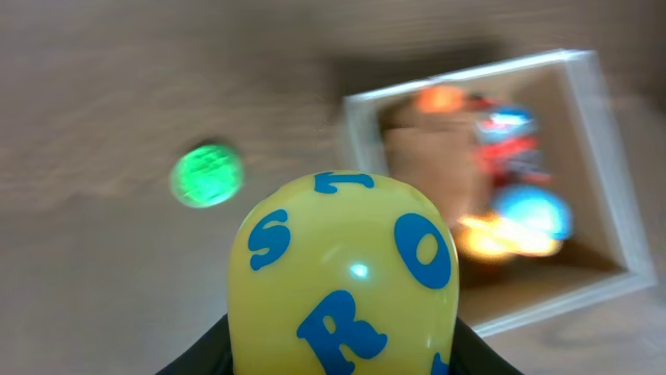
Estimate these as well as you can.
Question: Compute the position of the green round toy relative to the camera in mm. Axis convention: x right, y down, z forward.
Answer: (-116, -11, 303)

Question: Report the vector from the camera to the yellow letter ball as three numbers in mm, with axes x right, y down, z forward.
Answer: (1, 13, 60)

